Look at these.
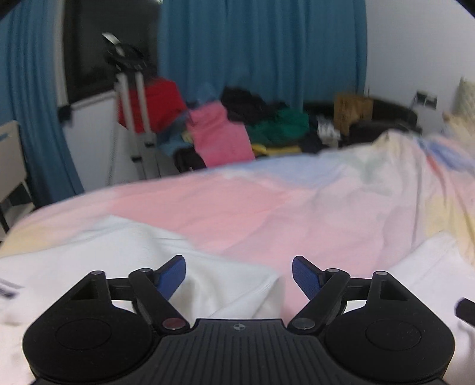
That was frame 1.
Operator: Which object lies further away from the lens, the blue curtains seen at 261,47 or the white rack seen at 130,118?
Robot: blue curtains
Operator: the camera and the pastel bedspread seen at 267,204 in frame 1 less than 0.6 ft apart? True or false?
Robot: False.
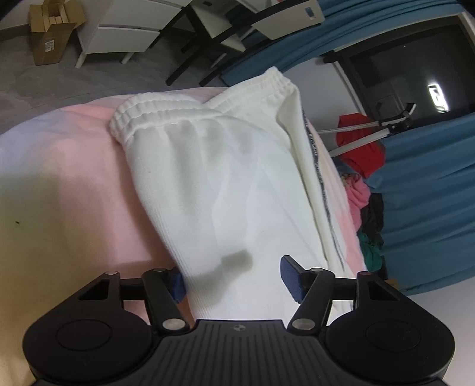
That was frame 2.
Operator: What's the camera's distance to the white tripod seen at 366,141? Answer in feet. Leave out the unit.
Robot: 3.6
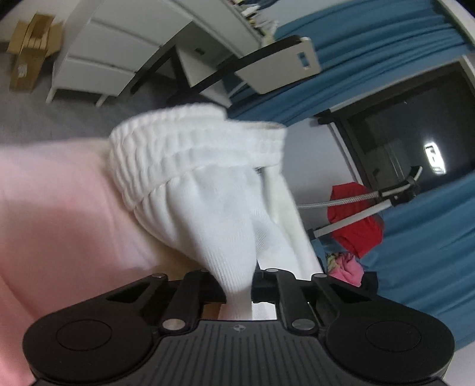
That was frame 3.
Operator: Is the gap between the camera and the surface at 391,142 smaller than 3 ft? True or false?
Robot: False.
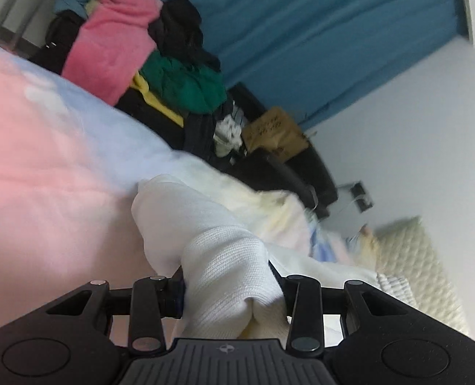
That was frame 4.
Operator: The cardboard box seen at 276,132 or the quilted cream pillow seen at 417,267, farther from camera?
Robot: cardboard box
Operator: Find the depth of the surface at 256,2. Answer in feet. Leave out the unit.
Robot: 3.9
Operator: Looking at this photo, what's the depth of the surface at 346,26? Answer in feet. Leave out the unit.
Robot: 4.3
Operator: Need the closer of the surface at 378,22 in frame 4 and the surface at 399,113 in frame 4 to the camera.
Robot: surface at 378,22 in frame 4
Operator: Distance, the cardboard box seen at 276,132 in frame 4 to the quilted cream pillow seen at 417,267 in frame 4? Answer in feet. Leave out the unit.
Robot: 3.4
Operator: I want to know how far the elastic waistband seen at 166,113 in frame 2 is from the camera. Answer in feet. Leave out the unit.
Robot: 0.6
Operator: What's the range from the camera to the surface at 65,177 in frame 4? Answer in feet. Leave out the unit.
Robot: 0.8
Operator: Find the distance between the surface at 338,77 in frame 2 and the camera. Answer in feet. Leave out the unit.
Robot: 4.8
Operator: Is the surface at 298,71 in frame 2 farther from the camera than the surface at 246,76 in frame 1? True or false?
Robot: True.
